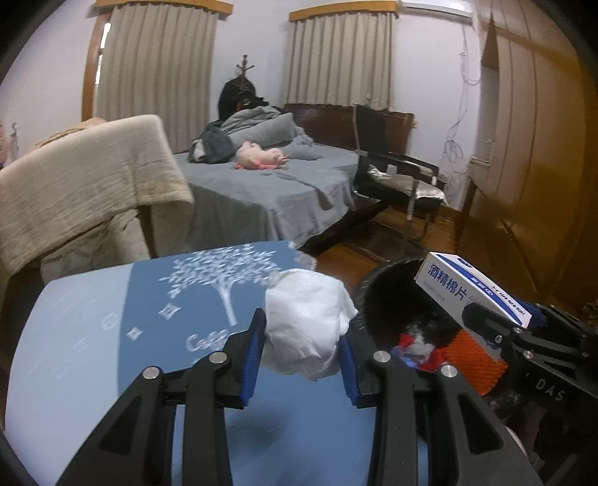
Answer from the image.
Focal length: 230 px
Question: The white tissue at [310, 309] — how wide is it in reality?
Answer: 3.6 cm

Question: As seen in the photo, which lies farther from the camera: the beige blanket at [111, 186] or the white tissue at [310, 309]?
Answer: the beige blanket

